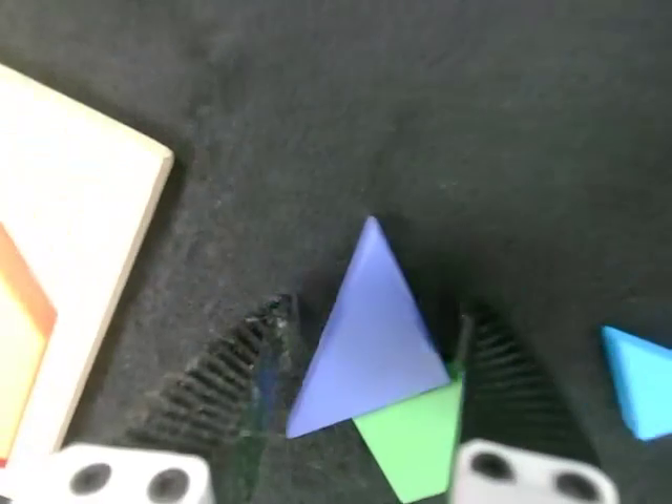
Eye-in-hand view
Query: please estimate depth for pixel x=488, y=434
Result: around 8 cm
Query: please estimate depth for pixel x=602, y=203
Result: around 11 cm
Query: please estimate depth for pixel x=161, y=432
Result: around 9 cm
